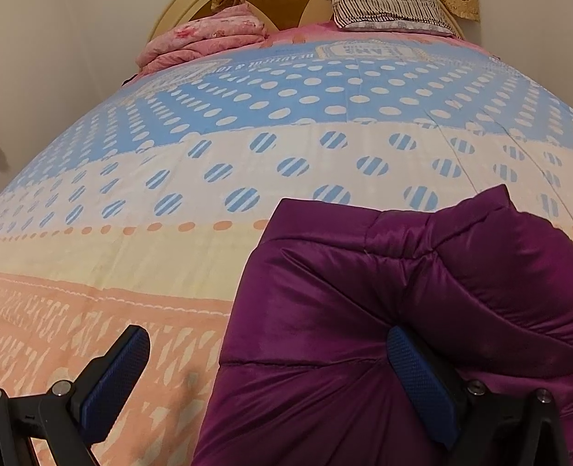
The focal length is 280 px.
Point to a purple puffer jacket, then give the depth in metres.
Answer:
(426, 295), 0.094 metres

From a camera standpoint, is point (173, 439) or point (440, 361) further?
point (173, 439)

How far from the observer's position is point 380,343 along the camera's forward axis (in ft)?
0.341

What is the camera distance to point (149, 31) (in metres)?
1.285

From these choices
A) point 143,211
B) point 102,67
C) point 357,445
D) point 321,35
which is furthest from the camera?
point 102,67

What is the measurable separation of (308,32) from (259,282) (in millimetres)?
1273

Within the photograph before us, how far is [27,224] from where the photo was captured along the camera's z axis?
0.288 m

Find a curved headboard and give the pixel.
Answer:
[196, 0]

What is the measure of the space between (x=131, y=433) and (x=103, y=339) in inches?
2.76

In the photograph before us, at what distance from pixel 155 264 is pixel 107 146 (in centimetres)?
34.5

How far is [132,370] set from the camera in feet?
0.274

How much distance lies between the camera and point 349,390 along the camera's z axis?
0.088 meters

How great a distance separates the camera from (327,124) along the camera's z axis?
1.022 ft

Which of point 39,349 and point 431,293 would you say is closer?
point 431,293

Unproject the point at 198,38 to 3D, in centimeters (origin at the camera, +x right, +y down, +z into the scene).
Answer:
(-34.1, -80.2, 92.8)

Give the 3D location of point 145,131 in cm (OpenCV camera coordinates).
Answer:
(-23.0, -17.1, 40.8)

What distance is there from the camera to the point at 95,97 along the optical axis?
1605 millimetres

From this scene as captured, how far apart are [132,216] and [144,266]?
0.246 ft

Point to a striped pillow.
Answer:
(389, 6)

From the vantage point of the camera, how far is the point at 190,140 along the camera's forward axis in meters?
0.335

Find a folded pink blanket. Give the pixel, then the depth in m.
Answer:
(204,36), 0.926 m
